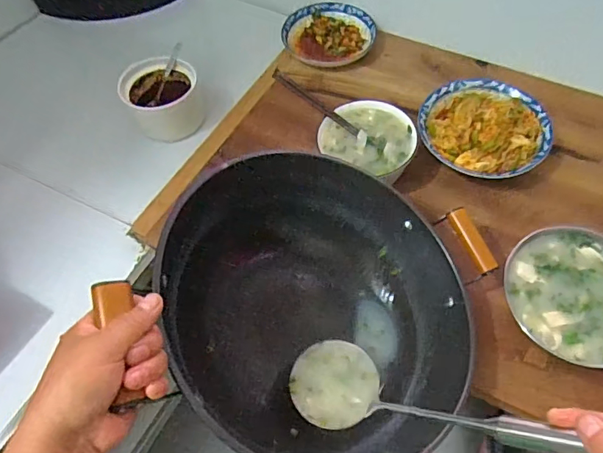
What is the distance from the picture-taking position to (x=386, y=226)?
23.95 inches

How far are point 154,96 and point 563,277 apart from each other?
0.72 metres

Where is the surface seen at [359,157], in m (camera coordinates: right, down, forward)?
(0.086, -0.099, 0.674)

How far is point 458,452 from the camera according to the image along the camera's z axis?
1.05 m

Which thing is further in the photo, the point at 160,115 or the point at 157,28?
the point at 157,28

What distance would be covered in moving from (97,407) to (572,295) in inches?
20.36

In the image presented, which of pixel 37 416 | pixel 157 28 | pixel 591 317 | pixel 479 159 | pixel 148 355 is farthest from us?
pixel 157 28

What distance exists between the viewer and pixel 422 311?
1.885ft

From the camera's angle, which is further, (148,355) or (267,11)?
(267,11)

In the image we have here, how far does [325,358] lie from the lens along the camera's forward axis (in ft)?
1.71

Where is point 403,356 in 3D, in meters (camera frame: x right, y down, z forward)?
(0.126, 0.159, 0.564)

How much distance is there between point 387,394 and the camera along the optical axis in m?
0.54

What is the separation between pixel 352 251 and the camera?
2.010 ft

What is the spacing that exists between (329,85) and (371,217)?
0.33 m

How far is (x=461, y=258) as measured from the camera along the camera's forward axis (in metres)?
0.56

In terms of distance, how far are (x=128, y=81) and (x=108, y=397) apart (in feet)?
2.09

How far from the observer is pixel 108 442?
1.073 ft

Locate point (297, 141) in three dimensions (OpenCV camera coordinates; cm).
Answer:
(-0.4, -14.0, 78.9)

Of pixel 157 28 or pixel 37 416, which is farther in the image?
pixel 157 28

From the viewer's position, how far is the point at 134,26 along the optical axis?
1.07 meters

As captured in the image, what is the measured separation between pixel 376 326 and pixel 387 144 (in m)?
0.27

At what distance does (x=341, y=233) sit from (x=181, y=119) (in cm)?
41.3

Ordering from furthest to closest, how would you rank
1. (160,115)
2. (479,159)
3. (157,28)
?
(157,28) > (160,115) > (479,159)
